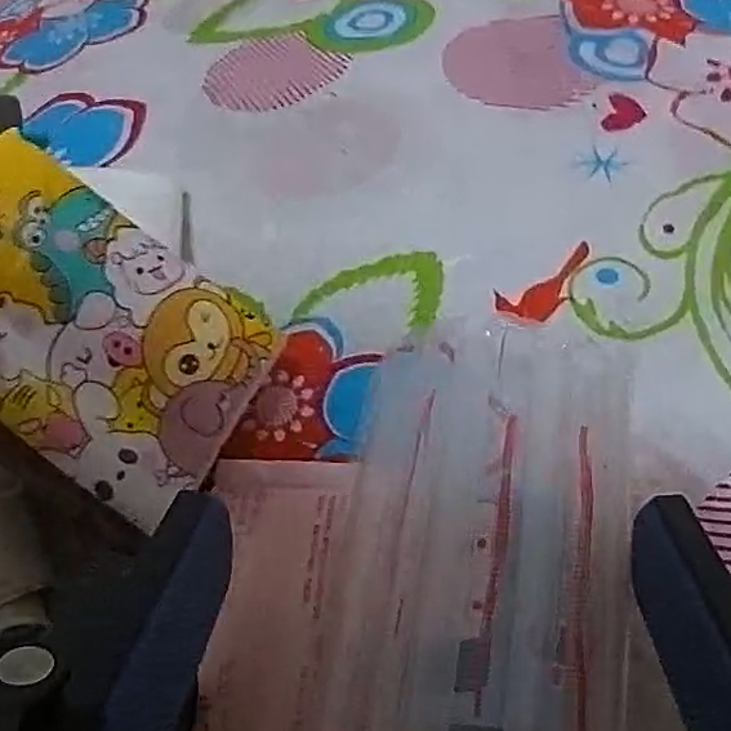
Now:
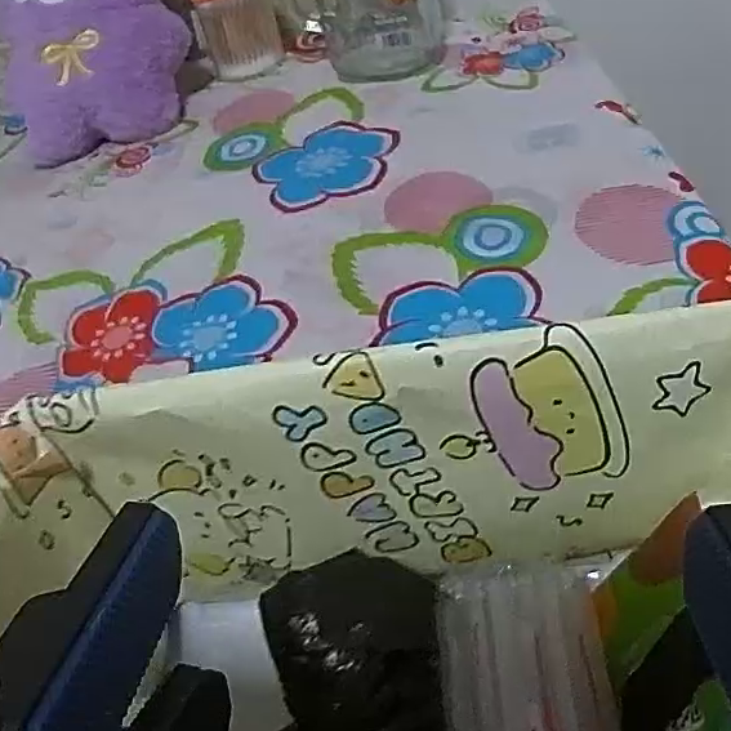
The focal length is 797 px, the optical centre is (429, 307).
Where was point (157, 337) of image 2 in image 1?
[694, 13]
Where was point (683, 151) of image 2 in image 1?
out of view
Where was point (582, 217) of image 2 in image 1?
out of view
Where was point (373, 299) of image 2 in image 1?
out of view
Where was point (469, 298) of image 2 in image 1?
out of view
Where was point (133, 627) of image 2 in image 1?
on the gripper
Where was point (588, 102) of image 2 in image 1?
out of view
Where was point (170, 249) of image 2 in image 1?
out of view
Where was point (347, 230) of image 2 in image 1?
out of view
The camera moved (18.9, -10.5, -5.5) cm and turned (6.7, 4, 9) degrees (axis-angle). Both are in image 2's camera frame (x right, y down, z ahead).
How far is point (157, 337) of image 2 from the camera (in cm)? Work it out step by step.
Match in image 1: (694, 13)
Lens distortion: too large to triangulate
Depth ≈ 34.7 cm
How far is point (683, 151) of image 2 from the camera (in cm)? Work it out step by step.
Match in image 1: out of view, so can't triangulate
Depth ≈ 75.0 cm
